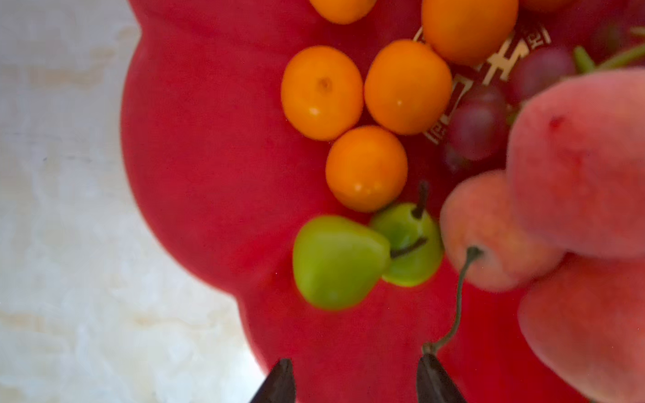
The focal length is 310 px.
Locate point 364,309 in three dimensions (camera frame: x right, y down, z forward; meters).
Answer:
(0.017, 0.040, 0.120)

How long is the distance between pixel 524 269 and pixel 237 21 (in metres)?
0.13

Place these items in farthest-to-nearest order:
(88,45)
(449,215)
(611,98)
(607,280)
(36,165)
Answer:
(36,165)
(88,45)
(449,215)
(607,280)
(611,98)

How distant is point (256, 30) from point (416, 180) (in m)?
0.09

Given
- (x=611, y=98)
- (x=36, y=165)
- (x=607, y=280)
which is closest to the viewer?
(x=611, y=98)

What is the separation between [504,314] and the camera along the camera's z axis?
0.366 feet

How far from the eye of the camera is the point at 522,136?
0.07 metres

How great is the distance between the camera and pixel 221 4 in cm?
11.7

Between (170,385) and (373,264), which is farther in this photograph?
(170,385)

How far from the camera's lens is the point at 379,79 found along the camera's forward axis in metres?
0.11

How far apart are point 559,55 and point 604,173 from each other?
45 mm

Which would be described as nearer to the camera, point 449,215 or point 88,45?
point 449,215

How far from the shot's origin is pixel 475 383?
102 mm

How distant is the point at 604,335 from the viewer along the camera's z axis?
2.95 inches

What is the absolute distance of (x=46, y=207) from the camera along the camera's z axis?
0.20 m

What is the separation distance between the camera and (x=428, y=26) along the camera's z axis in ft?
0.34

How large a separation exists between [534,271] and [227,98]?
123 mm

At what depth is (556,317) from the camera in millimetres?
84

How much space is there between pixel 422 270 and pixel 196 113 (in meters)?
0.10

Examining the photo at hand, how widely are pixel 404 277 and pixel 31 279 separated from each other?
0.23 meters

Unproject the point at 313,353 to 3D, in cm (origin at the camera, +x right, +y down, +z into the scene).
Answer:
(-0.3, 5.1, 11.2)

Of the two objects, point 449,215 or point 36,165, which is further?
point 36,165

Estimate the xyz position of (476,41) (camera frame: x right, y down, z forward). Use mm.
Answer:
(52, -50, 97)
